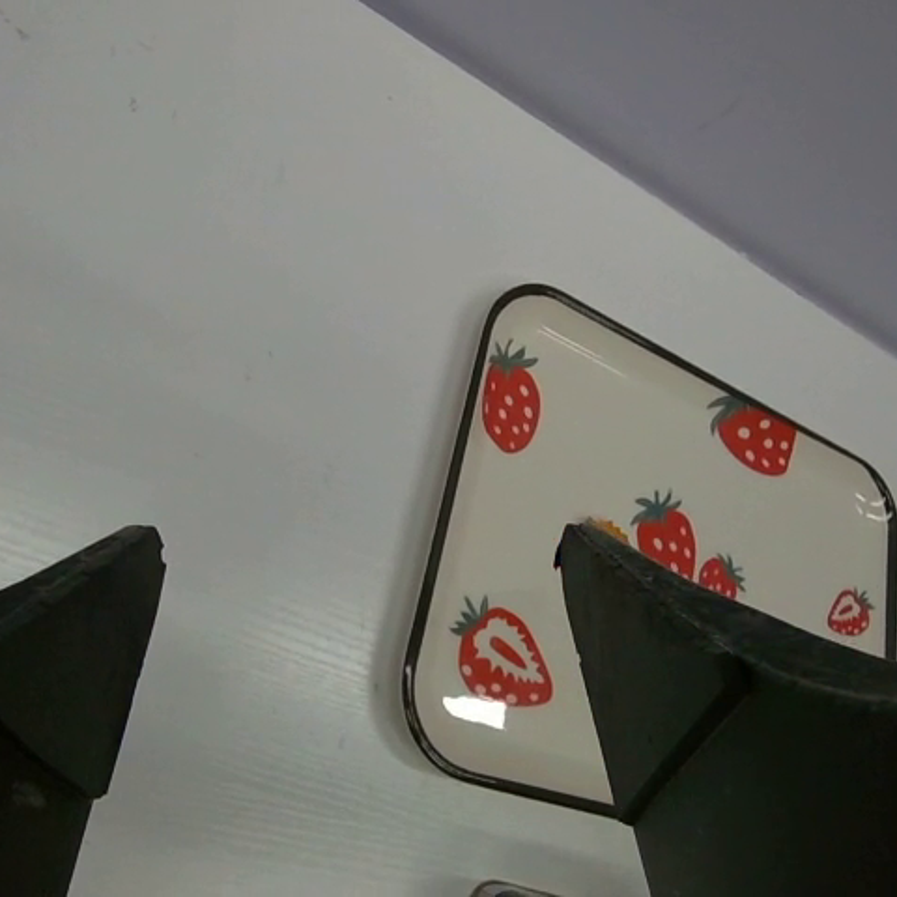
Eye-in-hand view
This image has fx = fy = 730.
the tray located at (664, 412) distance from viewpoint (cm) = 44.7
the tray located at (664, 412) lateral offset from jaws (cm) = right: 17.6
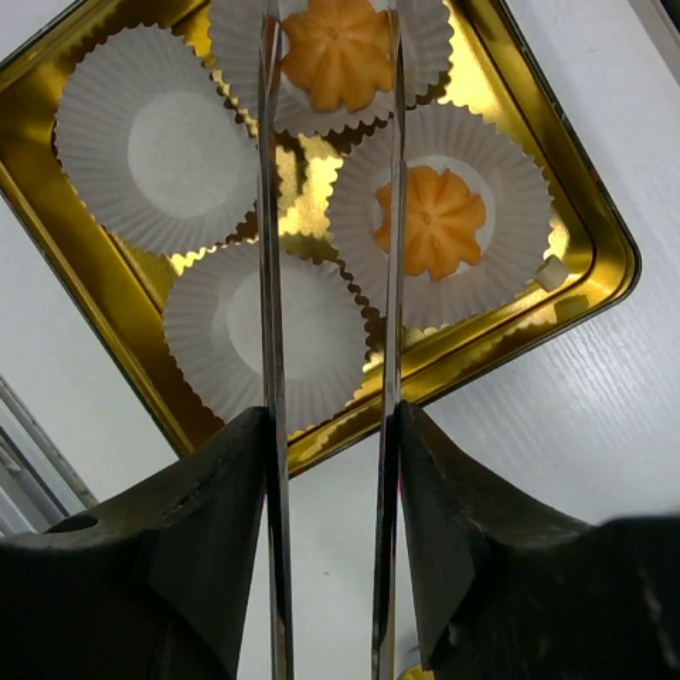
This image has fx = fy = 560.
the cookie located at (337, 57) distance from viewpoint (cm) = 20.5
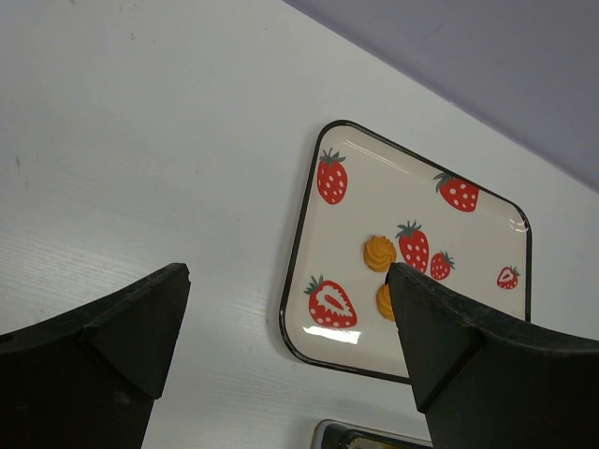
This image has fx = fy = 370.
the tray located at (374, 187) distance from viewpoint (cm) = 42.5
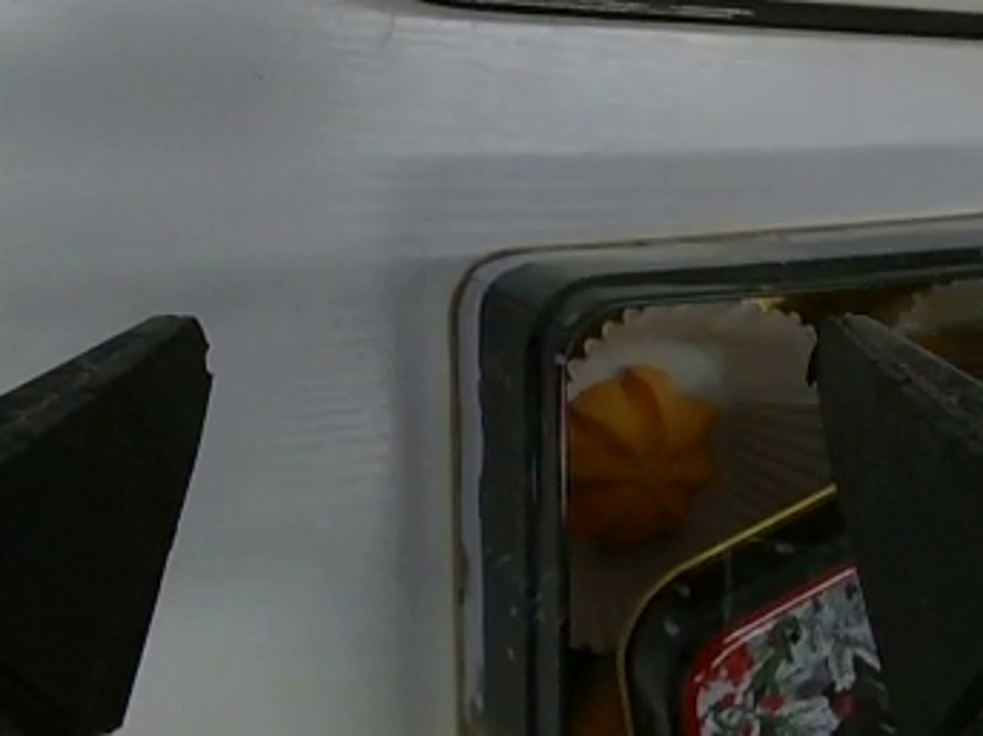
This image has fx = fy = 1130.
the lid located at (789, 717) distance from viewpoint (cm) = 19.3
